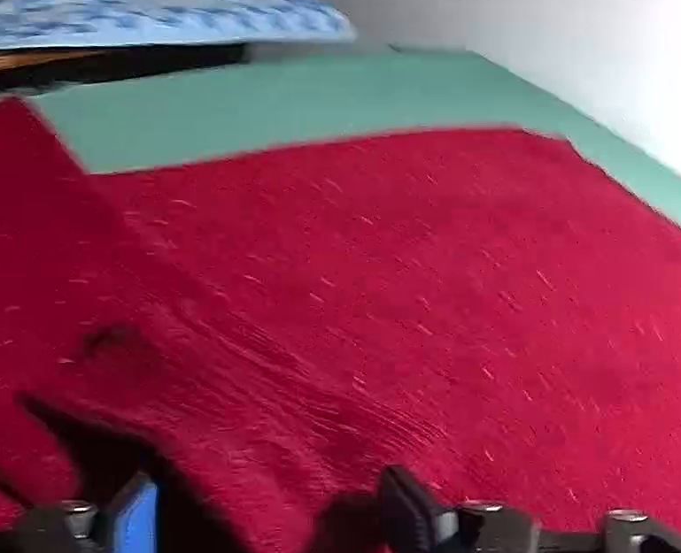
Seen from the camera, the spot at pixel column 30, row 408 lies at a depth of 173 mm.
Seen from the camera, the spot at pixel column 17, row 256 lies at a depth of 218 mm.
Seen from the camera, the spot at pixel column 126, row 37 lies at a depth of 528 mm.
Seen from the camera, the spot at pixel column 119, row 261 lies at a depth of 228 mm.
